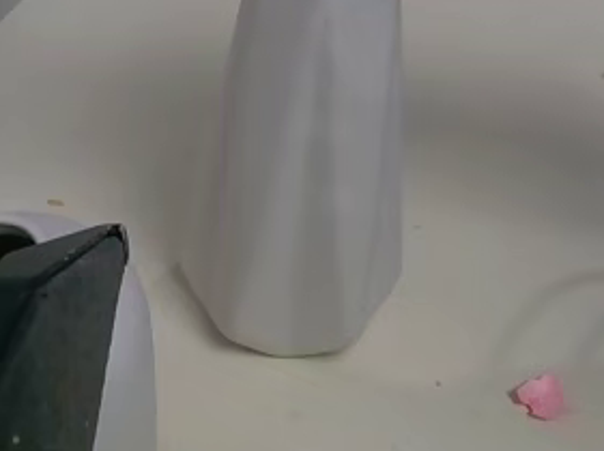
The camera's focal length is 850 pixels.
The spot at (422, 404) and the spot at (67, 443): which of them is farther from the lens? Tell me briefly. Farther: the spot at (422, 404)
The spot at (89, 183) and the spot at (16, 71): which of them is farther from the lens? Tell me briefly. Farther: the spot at (16, 71)
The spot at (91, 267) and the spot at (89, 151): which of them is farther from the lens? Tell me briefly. Farther: the spot at (89, 151)
